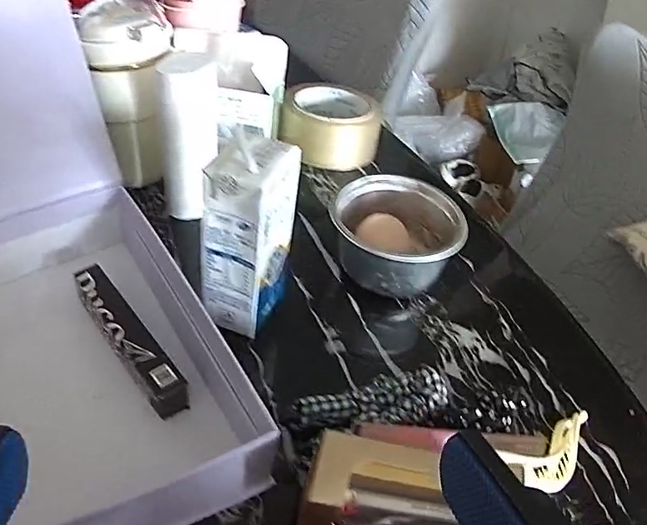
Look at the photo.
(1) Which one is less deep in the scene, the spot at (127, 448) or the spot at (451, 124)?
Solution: the spot at (127, 448)
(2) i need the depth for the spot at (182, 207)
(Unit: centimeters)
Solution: ~40.6 centimetres
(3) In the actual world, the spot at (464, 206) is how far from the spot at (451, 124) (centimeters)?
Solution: ~148.4 centimetres
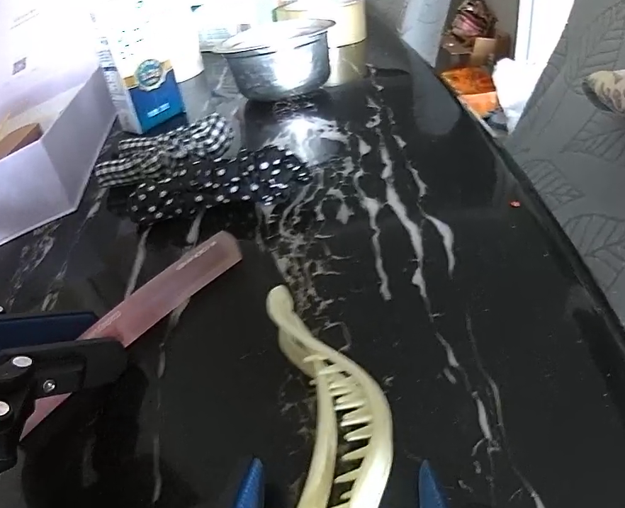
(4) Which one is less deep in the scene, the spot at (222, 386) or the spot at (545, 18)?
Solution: the spot at (222, 386)
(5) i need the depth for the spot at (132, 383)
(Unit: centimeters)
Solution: ~15.6 centimetres
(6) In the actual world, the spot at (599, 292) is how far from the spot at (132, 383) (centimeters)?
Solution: ~20.2 centimetres
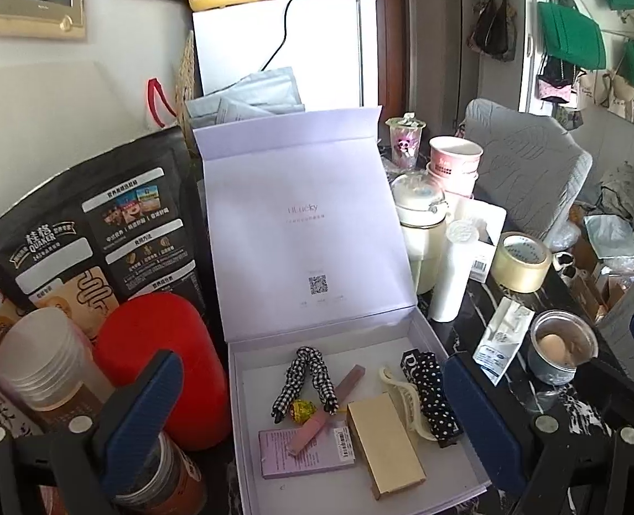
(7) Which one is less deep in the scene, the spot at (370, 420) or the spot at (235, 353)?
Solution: the spot at (370, 420)
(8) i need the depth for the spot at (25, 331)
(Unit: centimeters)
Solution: ~14.5 centimetres
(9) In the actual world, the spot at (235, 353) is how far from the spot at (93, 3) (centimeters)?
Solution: ~63.7 centimetres
